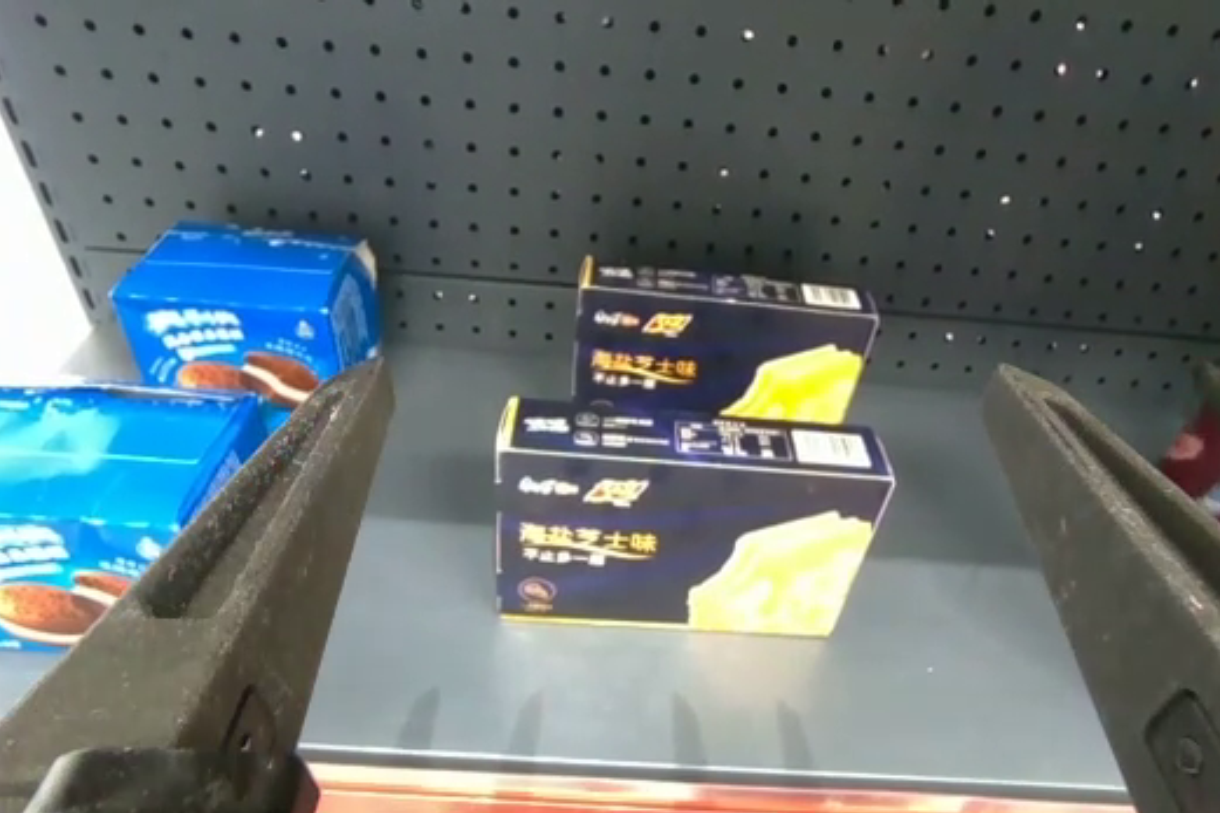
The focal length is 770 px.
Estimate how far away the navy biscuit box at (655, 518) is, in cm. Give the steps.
Physical size ≈ 15.8 cm
Edges: (499, 506), (873, 535)
Size in the image = √((873 - 499)² + (535 - 506)²) = 375 px
Distance = focal length × physical size / size in the image = 770 × 15.8 / 375 = 32.4 cm
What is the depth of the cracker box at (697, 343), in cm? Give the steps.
Physical size ≈ 15.8 cm
Edges: (577, 329), (863, 363)
Size in the image = √((863 - 577)² + (363 - 329)²) = 288 px
Distance = focal length × physical size / size in the image = 770 × 15.8 / 288 = 42.2 cm
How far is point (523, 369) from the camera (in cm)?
50.8
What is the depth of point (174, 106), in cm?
45.9
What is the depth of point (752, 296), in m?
0.41
